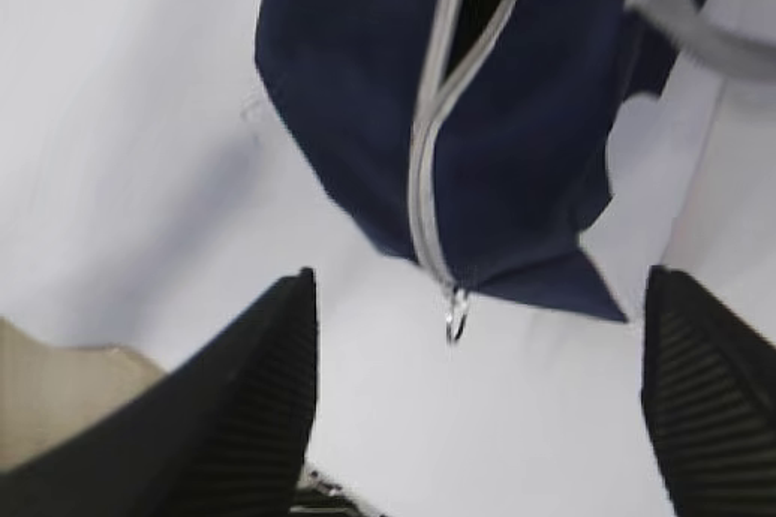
(1) How far are the tips of the gripper jaws from the zipper?
Solution: ~0.117 m
